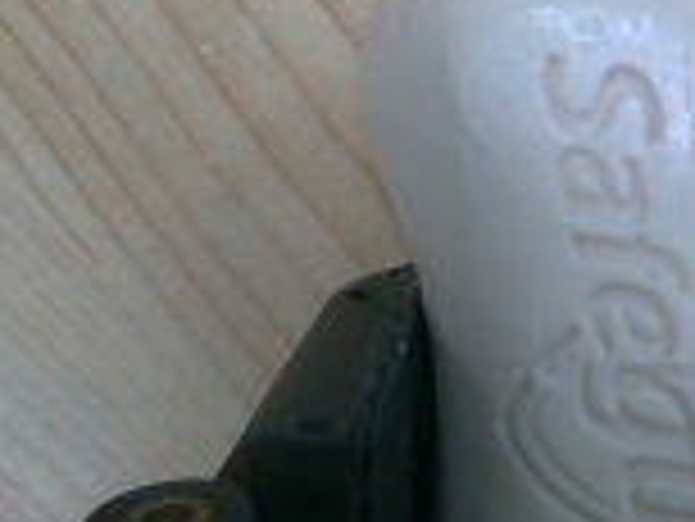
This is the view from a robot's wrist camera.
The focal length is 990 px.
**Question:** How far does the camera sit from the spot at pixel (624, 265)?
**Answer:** roughly 7.0 cm

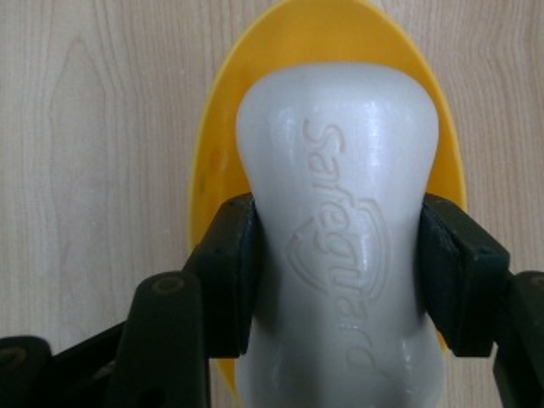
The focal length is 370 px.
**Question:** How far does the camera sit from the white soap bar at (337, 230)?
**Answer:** roughly 6.8 cm

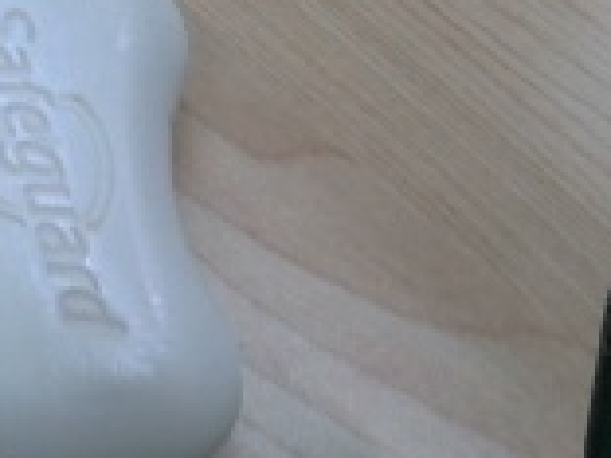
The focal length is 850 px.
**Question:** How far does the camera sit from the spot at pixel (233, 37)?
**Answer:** roughly 17.6 cm

